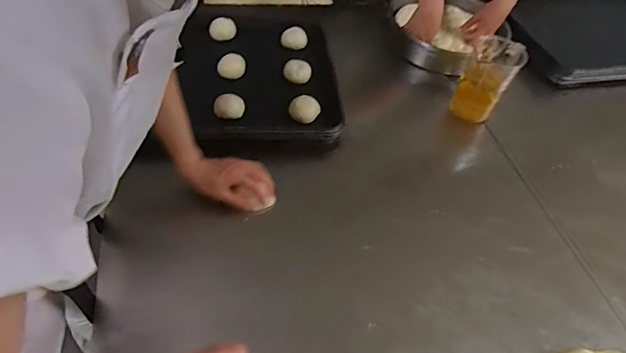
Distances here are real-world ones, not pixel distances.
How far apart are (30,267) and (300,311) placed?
50.8 centimetres

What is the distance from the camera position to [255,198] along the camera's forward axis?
0.728 metres

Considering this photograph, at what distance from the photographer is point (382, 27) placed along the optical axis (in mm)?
1169

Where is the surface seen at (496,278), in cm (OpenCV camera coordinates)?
(30.9, 17.1, 70.4)

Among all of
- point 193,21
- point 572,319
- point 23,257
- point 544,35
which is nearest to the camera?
point 23,257

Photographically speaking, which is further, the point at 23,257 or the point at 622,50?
the point at 622,50

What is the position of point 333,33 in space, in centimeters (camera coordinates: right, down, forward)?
(5.7, -39.4, 115.4)

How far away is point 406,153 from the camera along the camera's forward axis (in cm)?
119.6

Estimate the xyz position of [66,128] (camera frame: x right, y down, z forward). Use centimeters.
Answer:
(-10.9, -2.1, 18.5)

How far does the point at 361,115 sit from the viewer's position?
1.211m

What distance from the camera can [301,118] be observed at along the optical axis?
837 mm

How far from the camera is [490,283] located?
2.285 ft

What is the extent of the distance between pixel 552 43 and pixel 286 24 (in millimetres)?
1024

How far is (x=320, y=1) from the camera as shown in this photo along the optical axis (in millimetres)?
1236

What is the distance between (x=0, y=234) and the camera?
17.7 cm

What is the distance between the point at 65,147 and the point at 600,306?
79.9 cm

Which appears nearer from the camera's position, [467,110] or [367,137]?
[467,110]

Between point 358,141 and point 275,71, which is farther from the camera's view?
point 358,141

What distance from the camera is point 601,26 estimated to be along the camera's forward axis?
1438mm

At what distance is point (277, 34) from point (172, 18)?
0.728 meters

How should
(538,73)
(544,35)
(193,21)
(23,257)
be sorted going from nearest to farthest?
(23,257) < (193,21) < (538,73) < (544,35)

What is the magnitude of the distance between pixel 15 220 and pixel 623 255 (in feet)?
2.988

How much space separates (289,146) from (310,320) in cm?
35.0
